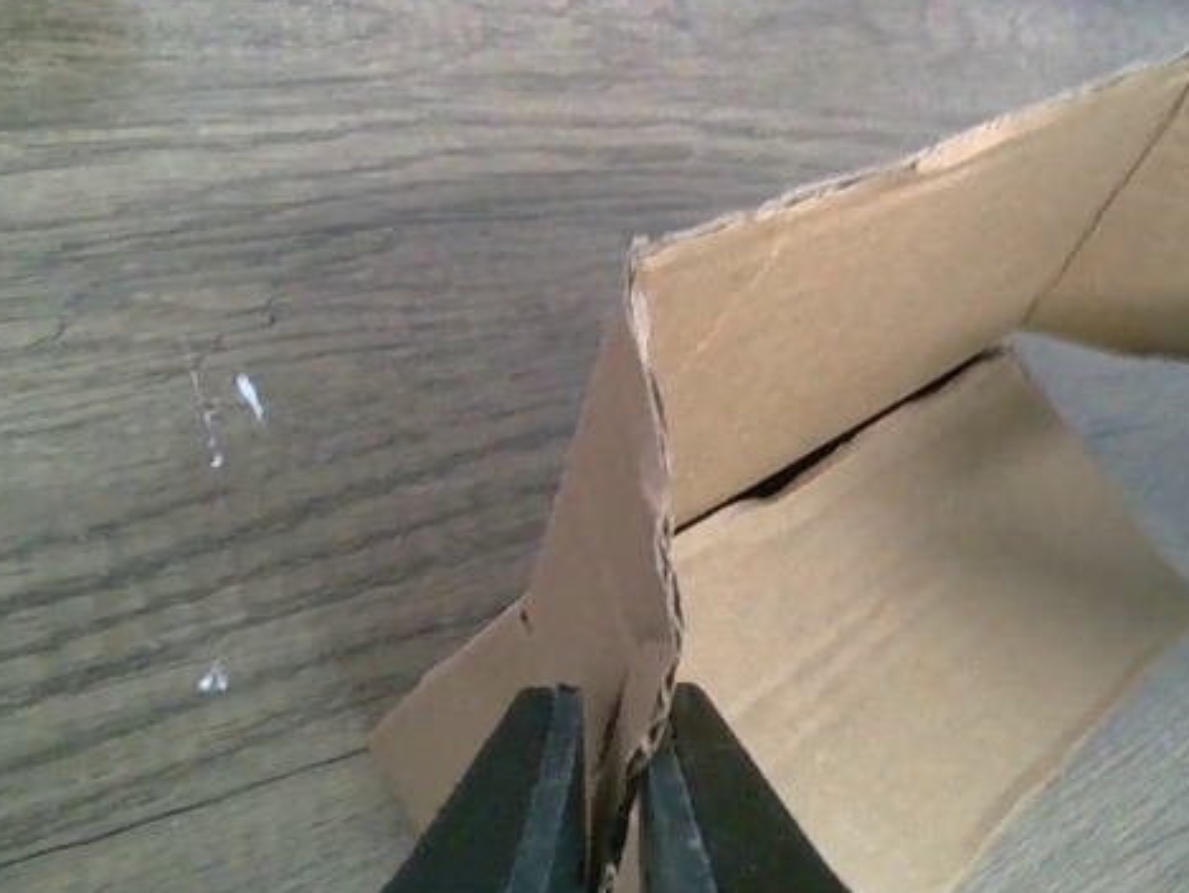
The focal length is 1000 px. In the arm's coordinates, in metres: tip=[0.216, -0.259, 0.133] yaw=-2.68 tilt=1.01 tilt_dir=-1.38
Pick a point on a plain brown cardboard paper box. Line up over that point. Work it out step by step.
Plain brown cardboard paper box: pixel (913, 620)
Spot straight below the gripper: (366, 849)
Gap right in the image ≈ 0.057 m
Gap up in the image ≈ 0.025 m
Image right, in the arm's axes = (cos(yaw), sin(yaw)) = (cos(-2.68), sin(-2.68)) = (-0.895, -0.445)
Image up, in the arm's axes = (-sin(yaw), cos(yaw)) = (0.445, -0.895)
Move = gap right * image right + gap up * image up = 0.057 * (-0.895, -0.445) + 0.025 * (0.445, -0.895) = (-0.040, -0.048) m
Target = tip + move = (0.216, -0.259) + (-0.040, -0.048) = (0.176, -0.307) m
Length of the move = sqrt((-0.040)^2 + (-0.048)^2) = 0.062 m
Already lined up (within 0.02 m)? 0.062 >= 0.02, so no
